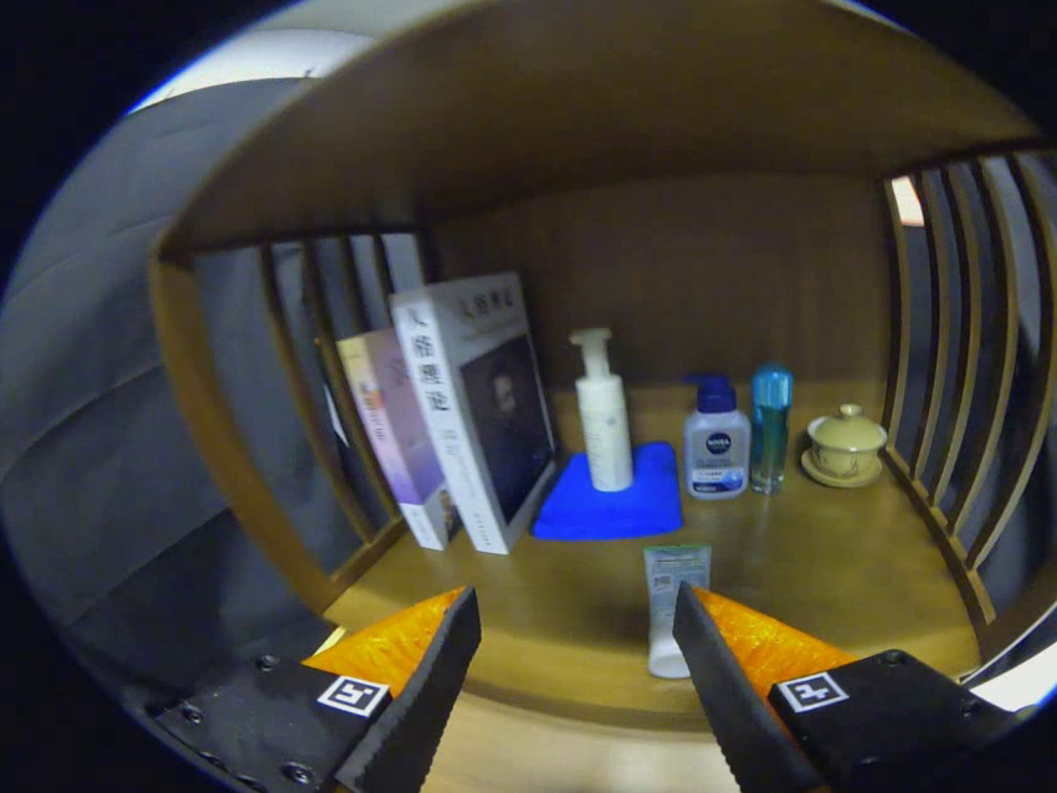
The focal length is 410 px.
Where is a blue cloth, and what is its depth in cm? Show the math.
Pixel: (586, 512)
Edges: (544, 502), (677, 485)
Apparent size = sqrt((677 - 544)^2 + (502 - 485)^2) = 134 px
Actual size: about 12.9 cm
Depth = focal length * actual size / apparent size = 410 * 12.9 / 134 = 39.5 cm
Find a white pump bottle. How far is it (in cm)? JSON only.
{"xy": [603, 407], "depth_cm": 36.6}
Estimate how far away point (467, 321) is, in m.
0.300
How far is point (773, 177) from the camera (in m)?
0.296
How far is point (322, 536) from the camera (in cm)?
75.9
